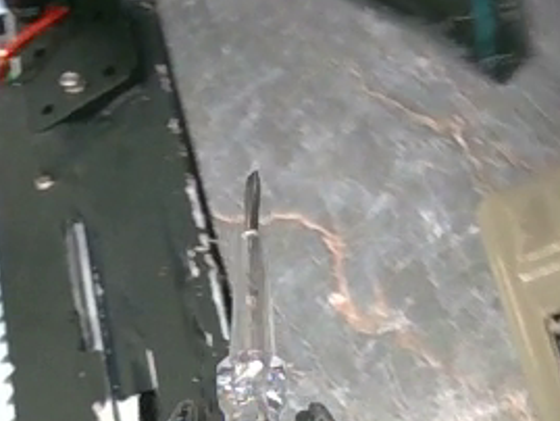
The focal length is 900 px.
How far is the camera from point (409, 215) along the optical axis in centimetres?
35.3

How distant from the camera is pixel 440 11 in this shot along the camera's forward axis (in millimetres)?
229

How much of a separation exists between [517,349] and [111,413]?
0.175 meters

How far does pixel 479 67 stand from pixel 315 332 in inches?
5.86

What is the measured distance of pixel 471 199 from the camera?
0.344 meters

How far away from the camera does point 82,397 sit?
1.275 ft

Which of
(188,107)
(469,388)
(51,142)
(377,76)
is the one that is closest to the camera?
(469,388)

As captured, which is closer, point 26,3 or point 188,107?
point 188,107

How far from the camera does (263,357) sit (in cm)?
15.4

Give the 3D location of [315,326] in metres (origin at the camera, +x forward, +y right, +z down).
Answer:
(0.352, 0.014, 0.046)

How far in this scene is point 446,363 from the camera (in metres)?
0.320

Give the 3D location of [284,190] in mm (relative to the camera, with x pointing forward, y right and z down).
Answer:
(387, 2, -8)

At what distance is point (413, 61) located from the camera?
0.383 meters

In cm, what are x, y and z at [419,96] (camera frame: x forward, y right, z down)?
(37.4, 5.6, -4.5)

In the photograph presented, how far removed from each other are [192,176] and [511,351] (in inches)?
6.78

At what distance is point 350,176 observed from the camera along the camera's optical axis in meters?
0.374

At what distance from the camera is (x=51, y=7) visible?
1.610 ft

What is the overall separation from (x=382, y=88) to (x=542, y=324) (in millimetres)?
136

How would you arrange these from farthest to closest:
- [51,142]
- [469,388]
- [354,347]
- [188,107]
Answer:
1. [51,142]
2. [188,107]
3. [354,347]
4. [469,388]

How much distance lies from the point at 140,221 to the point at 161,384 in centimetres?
8.1

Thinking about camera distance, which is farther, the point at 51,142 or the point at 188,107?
the point at 51,142

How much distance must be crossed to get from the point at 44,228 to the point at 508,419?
247 millimetres

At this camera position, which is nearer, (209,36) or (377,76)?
(377,76)
